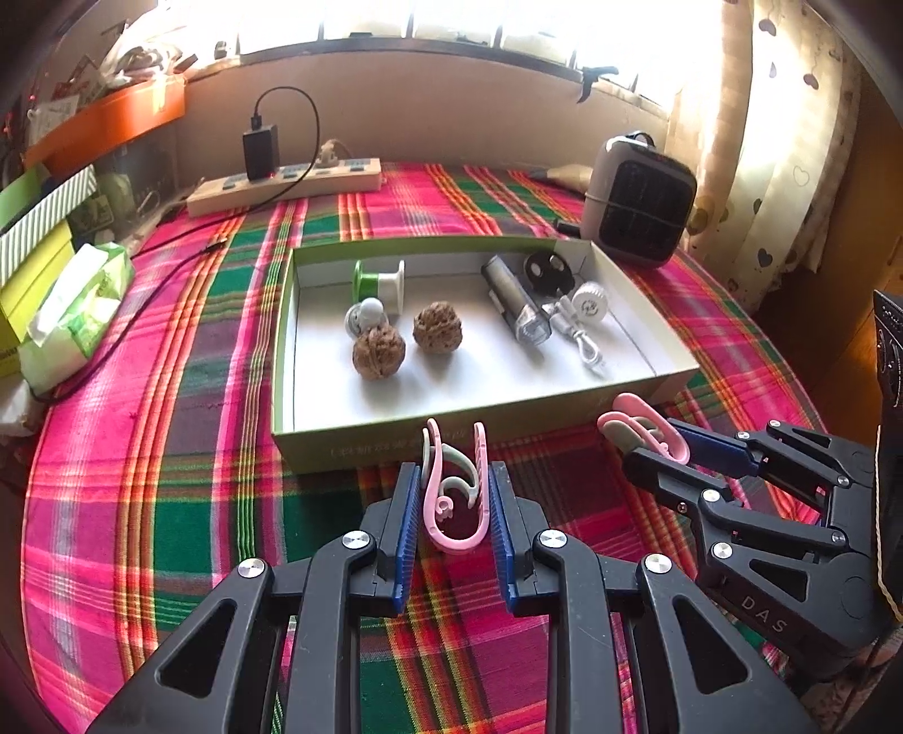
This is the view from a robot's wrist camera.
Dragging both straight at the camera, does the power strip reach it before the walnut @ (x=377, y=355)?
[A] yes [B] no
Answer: [B] no
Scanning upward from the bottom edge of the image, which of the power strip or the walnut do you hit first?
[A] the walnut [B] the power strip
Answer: [A] the walnut
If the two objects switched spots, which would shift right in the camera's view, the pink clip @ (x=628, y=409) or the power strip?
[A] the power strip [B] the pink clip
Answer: [A] the power strip
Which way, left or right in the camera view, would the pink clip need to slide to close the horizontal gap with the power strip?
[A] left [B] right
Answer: [A] left
